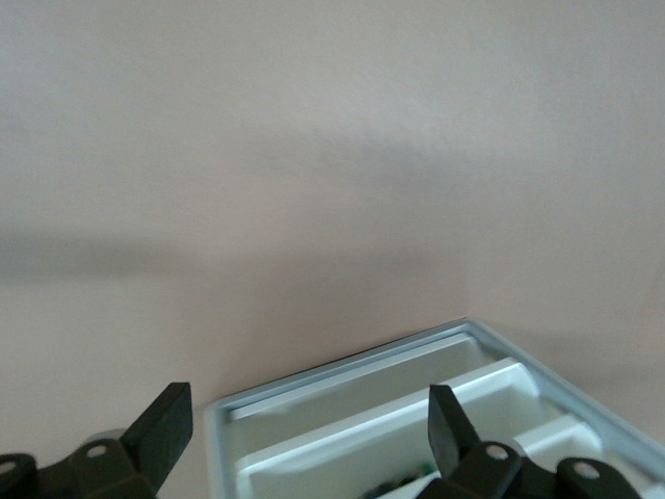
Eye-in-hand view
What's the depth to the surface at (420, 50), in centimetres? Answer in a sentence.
The surface at (420, 50) lies at roughly 33.1 cm from the camera.
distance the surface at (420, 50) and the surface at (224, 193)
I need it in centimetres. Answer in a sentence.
From the surface at (420, 50) to the surface at (224, 193) it is 19.8 cm.
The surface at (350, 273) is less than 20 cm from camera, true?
Nope
